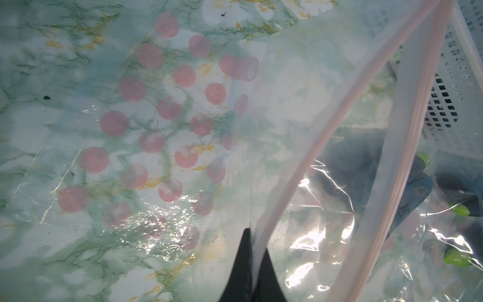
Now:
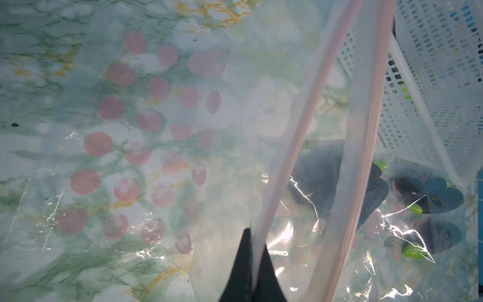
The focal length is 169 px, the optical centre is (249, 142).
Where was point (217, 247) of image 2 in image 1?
hidden
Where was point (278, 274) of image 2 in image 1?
[306, 271]
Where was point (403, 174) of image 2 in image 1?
[447, 170]
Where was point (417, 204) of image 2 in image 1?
[463, 205]
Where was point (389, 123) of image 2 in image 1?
[435, 110]
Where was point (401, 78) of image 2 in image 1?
[462, 53]
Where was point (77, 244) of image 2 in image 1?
[104, 223]
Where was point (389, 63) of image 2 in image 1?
[446, 36]
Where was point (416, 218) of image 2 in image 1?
[459, 220]
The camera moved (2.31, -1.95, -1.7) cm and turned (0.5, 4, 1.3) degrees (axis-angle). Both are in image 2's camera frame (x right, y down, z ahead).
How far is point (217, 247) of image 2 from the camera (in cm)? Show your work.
In image 1: hidden, so can't triangulate
Depth by eye ≈ 23.8 cm
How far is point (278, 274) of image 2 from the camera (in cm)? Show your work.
In image 1: (306, 271)
Lens distortion: small, but non-square pixels can throw off triangulation
Depth by eye ≈ 26.8 cm
